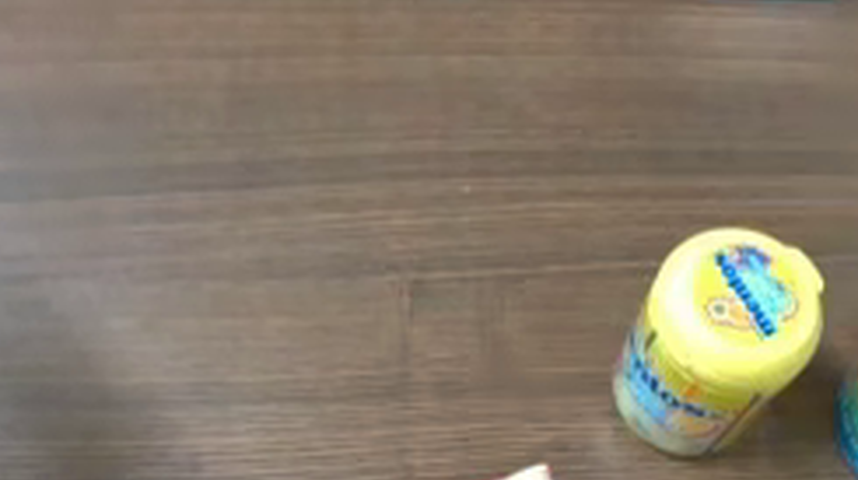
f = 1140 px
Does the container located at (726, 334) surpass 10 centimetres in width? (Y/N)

N

